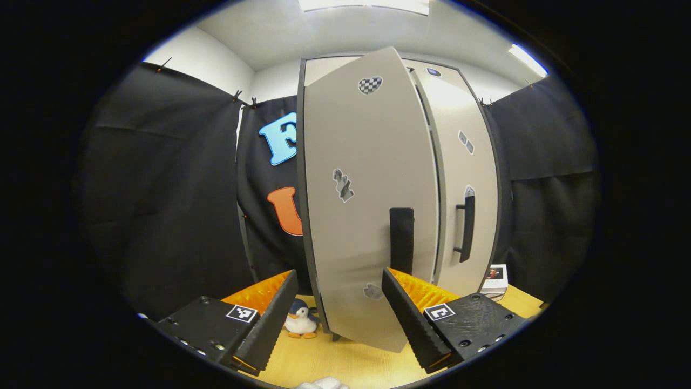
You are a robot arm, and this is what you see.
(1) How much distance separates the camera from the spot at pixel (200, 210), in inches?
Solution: roughly 25.0 in
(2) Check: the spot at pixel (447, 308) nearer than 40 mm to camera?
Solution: no
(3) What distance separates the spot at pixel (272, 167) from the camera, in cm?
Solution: roughly 93.7 cm
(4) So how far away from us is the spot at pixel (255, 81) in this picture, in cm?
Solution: roughly 125.3 cm
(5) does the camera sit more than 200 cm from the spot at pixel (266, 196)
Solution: no
